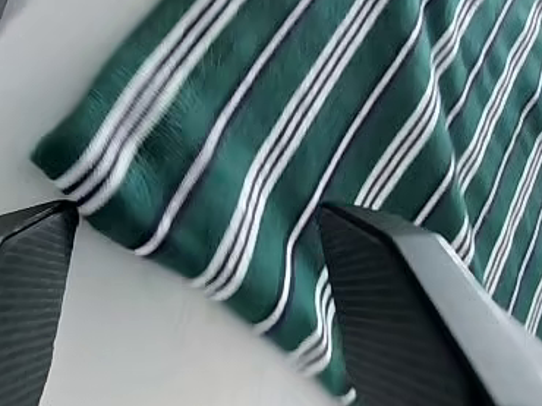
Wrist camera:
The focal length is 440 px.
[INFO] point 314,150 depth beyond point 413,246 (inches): 2.2
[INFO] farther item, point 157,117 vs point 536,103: point 536,103
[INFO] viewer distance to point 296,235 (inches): 4.9
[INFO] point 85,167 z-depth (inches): 3.5
